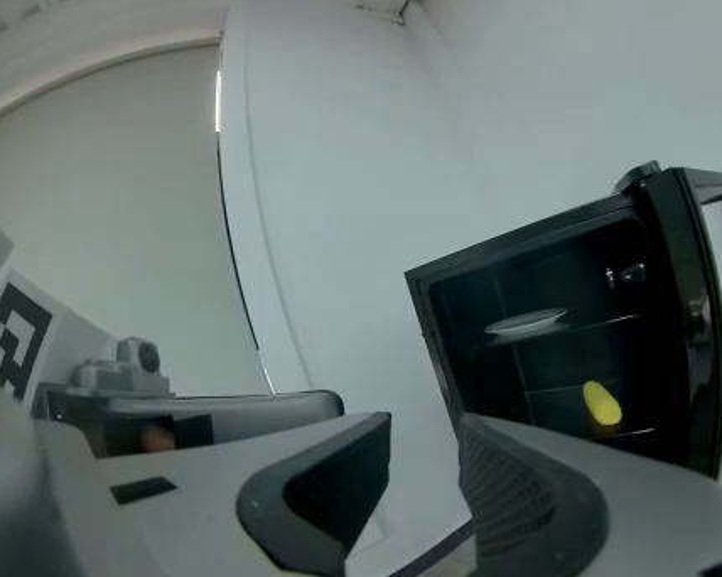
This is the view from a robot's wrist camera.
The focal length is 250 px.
What is the depth value of the white plate at (525, 323)?
Roughly 428 millimetres from the viewpoint.
Need the closer of point (603, 78) and point (417, 86) to the camera.
Point (603, 78) is the nearer one.
If you stretched a string from the white plate at (525, 323) straight to point (569, 161), how long would it be?
Just about 687 millimetres.
Is it the case that point (614, 336) is closer to the camera than point (439, 522)? Write 1 for yes and 0 for no.
1
What's the depth of point (290, 302) in this frame?
Depth: 762 millimetres.
What is the depth value of point (513, 166)?
I'd say 843 millimetres.
Compute the depth of point (569, 161) in camera coordinates.
Looks like 639 millimetres.
